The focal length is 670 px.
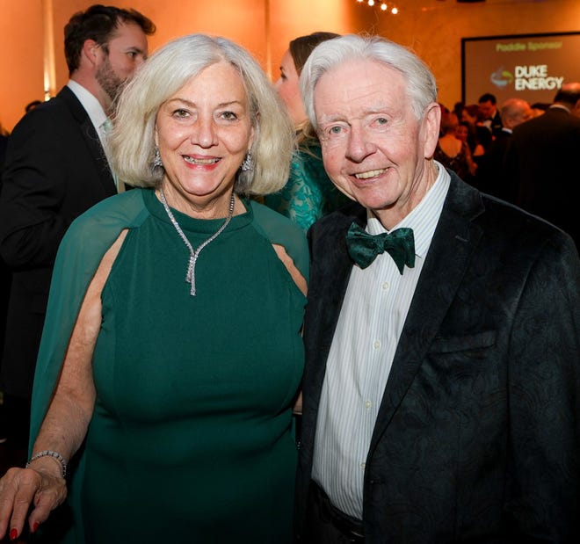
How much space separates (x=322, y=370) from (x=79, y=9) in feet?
15.5

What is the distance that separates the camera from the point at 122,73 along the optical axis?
3.30m

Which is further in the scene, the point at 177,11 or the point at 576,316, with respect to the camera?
the point at 177,11

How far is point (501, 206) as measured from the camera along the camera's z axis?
1.55 meters

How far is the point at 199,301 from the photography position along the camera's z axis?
69.3 inches

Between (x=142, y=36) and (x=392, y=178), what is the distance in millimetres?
2312

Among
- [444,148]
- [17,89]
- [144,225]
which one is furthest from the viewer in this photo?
[444,148]

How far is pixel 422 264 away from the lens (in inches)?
61.9

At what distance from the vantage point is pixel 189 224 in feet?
6.03

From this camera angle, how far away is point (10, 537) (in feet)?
4.33

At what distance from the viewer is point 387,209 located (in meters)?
1.67

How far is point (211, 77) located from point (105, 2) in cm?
441

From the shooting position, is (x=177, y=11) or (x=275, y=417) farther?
(x=177, y=11)

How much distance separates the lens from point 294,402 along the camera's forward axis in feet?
6.38

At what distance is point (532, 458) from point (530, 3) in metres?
13.4

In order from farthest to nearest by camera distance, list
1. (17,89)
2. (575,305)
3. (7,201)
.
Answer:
(17,89)
(7,201)
(575,305)

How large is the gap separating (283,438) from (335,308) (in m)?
0.42

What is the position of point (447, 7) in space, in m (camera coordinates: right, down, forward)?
(3.06, -5.13, 13.05)

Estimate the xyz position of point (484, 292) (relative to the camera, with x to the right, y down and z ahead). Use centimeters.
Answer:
(41, 4, 142)

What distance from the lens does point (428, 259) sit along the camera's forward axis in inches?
59.6

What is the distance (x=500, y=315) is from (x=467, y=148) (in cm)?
739

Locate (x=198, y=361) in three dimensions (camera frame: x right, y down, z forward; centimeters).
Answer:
(-23, 23, 171)

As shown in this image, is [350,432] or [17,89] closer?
[350,432]
